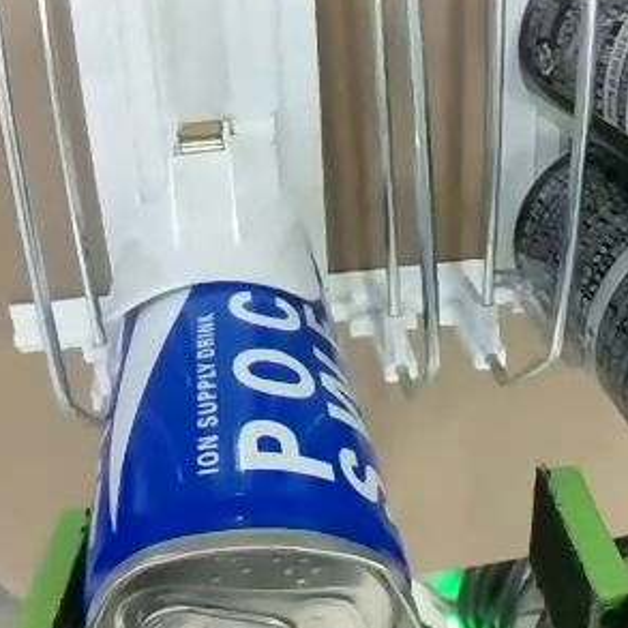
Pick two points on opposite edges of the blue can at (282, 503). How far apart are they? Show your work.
Actual size ≈ 4.6 cm
Endpoints: (94, 511), (385, 499)
Apparent size = √((385 − 94)² + (511 − 499)²) = 291 px
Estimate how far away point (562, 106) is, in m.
0.187
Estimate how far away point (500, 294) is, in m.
0.246
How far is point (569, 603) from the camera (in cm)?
11.2
